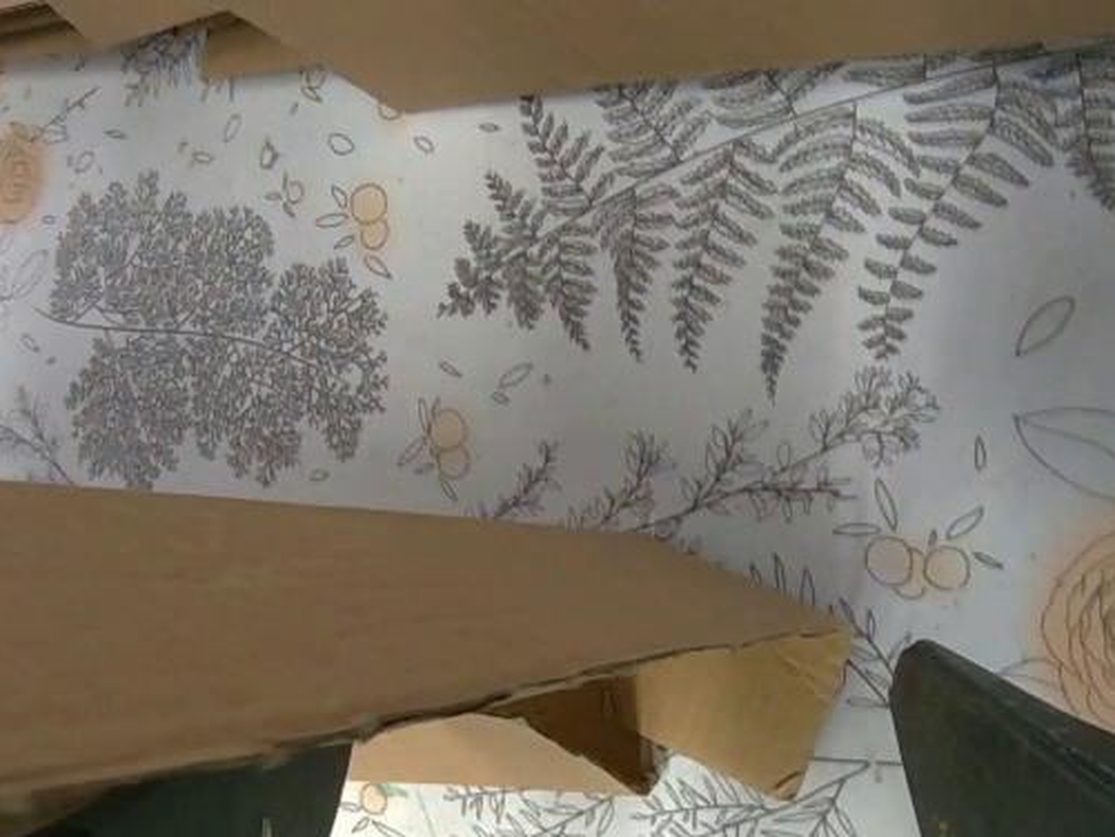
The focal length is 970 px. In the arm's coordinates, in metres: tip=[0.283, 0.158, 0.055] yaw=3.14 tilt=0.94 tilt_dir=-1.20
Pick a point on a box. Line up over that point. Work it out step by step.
Box: at (439, 54)
Where the gripper would land: (727, 633)
Error right in the image ≈ -0.052 m
Error up in the image ≈ 0.116 m
Image right, in the arm's axes = (cos(yaw), sin(yaw)) = (cos(3.14), sin(3.14)) = (-1.000, 0.002)
Image up, in the arm's axes = (-sin(yaw), cos(yaw)) = (-0.002, -1.000)
Move = error right × image right + error up × image up = -0.052 × (-1.000, 0.002) + 0.116 × (-0.002, -1.000) = (0.052, -0.116) m
Target = tip + move = (0.283, 0.158) + (0.052, -0.116) = (0.335, 0.042) m
Length of the move = √(0.052² + (-0.116)²) = 0.127 m
Already lined up (within 0.02 m)? 0.127 ≥ 0.02, so no
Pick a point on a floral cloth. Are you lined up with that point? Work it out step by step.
Floral cloth: at (1033, 339)
Where the gripper would land: (727, 633)
Error right in the image ≈ 0.056 m
Error up in the image ≈ 0.054 m
Image right, in the arm's axes = (cos(yaw), sin(yaw)) = (cos(3.14), sin(3.14)) = (-1.000, 0.002)
Image up, in the arm's axes = (-sin(yaw), cos(yaw)) = (-0.002, -1.000)
Move = error right × image right + error up × image up = 0.056 × (-1.000, 0.002) + 0.054 × (-0.002, -1.000) = (-0.056, -0.054) m
Target = tip + move = (0.283, 0.158) + (-0.056, -0.054) = (0.227, 0.104) m
Length of the move = √((-0.056)² + (-0.054)²) = 0.078 m
Lined up (within 0.02 m)? 0.078 ≥ 0.02, so no
